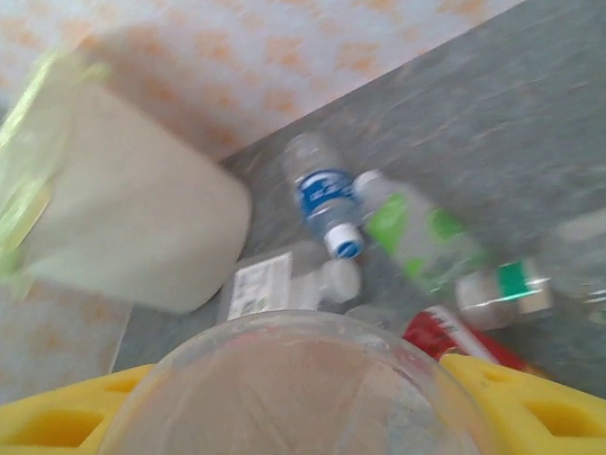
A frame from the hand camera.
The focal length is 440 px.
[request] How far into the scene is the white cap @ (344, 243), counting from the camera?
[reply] Around 16.3 in.
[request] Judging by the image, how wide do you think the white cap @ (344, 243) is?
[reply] Around 1.3 in.
